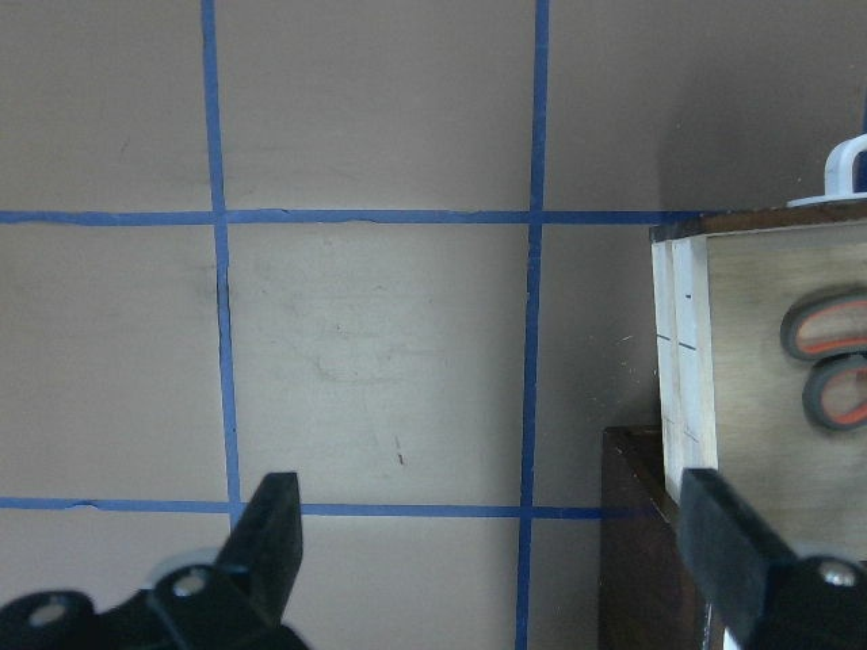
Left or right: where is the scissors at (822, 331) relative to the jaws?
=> Right
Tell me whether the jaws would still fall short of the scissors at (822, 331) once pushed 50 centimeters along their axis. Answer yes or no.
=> No
